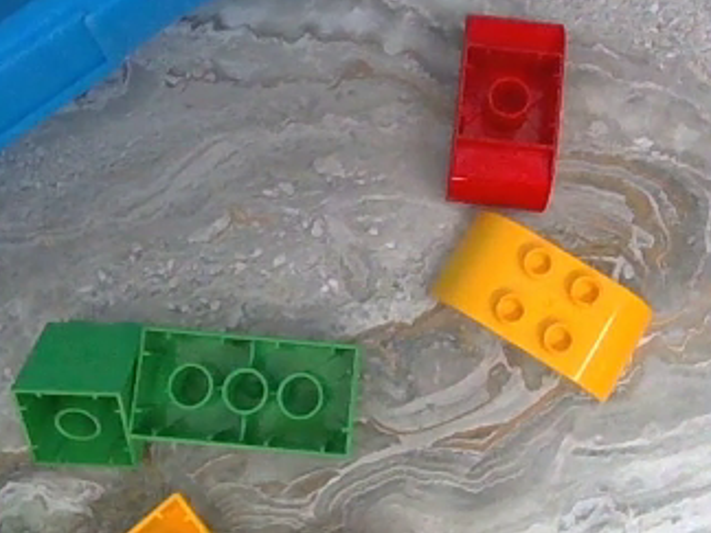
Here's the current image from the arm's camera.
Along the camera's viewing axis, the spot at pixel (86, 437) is 261 millimeters out.
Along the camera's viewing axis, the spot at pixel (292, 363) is 263 millimeters out.
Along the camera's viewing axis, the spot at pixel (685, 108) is 277 millimeters out.
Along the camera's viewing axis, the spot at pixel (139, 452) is 266 millimeters out.
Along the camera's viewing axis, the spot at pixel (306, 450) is 250 millimeters out.
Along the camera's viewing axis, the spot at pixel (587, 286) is 253 millimeters out.
